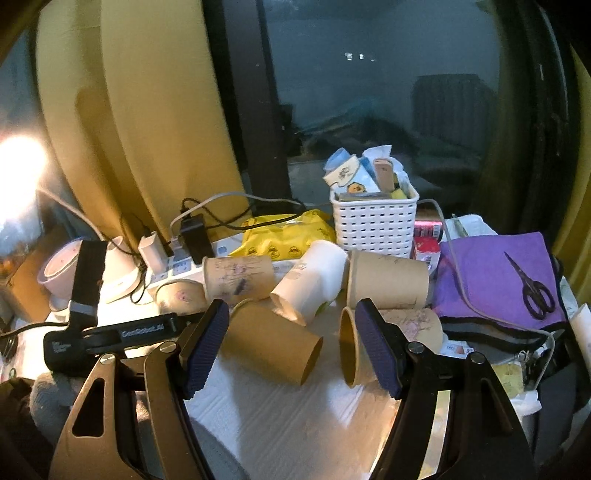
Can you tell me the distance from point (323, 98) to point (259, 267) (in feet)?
0.944

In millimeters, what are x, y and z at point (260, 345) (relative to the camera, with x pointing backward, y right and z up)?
(-177, -26, -87)

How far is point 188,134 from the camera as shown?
0.874 feet

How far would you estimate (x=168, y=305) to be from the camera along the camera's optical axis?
0.726 ft

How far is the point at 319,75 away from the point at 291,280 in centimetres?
32.2

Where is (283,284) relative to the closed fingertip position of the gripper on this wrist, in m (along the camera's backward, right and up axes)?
(-0.108, -0.010, -0.007)

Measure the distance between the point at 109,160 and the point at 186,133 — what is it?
0.512ft

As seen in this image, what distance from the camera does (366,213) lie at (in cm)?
24.0

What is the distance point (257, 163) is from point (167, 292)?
0.234m

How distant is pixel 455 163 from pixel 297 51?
16.39 inches

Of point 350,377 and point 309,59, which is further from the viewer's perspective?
point 309,59

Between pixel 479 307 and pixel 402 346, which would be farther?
pixel 479 307

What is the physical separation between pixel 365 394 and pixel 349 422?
3.1cm

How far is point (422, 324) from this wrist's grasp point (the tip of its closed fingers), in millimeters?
115

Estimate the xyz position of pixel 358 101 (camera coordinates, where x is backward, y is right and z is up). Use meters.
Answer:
(-0.329, 0.114, 0.246)

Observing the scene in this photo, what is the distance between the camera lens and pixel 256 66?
26.6cm

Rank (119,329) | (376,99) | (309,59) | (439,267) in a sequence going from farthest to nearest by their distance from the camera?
(376,99) > (309,59) > (439,267) > (119,329)

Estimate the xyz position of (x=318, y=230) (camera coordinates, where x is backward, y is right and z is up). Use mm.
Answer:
(-307, 36, 17)

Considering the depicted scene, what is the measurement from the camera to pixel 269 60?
0.267 m

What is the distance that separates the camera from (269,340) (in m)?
0.178

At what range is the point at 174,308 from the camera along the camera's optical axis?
0.719 ft

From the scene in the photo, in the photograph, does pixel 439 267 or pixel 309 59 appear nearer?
pixel 439 267

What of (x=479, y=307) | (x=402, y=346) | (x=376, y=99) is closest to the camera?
(x=402, y=346)

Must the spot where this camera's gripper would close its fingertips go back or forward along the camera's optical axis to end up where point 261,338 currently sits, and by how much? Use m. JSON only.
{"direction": "forward", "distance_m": 0.050}

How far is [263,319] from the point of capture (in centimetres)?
19.1

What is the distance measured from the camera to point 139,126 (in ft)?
0.788

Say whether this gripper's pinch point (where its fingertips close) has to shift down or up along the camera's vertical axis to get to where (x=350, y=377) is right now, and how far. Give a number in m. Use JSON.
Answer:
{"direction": "down", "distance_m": 0.087}
